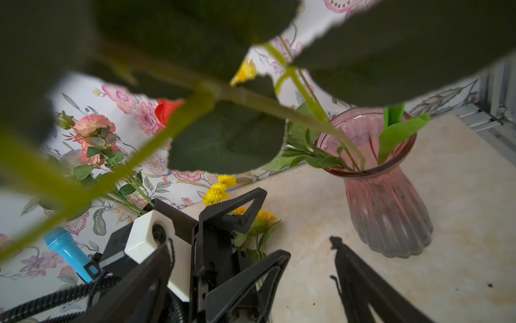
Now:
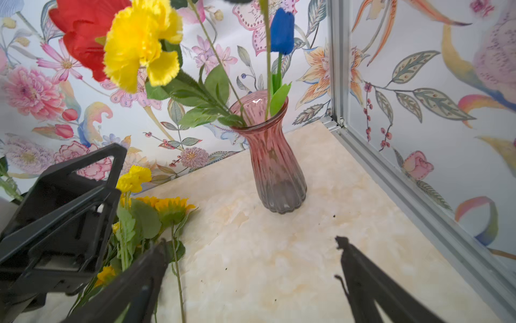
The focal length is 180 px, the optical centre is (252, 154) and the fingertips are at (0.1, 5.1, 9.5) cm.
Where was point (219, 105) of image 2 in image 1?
[309, 153]
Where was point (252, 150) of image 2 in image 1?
[350, 188]
